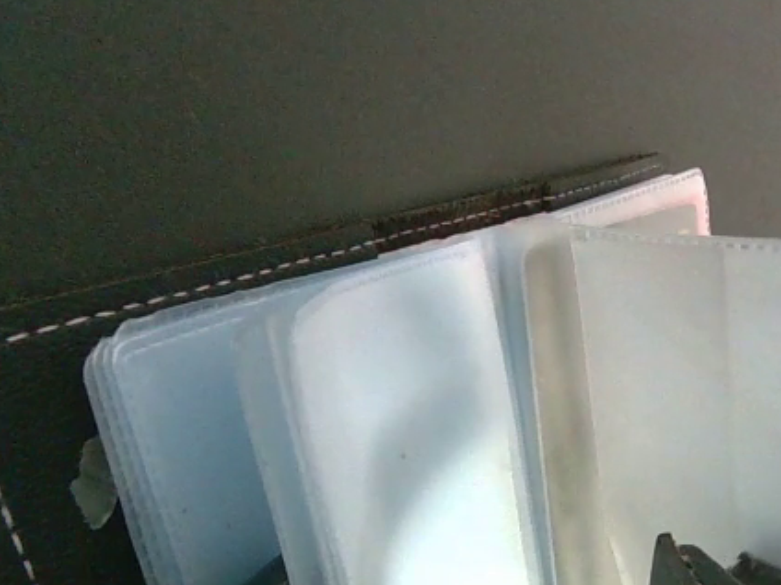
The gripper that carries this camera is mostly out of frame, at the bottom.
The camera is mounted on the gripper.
Operator: How far off are the gripper fingertips from the pages seen at (431, 438) in cm? Return JSON.
Robot: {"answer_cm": 2.2}
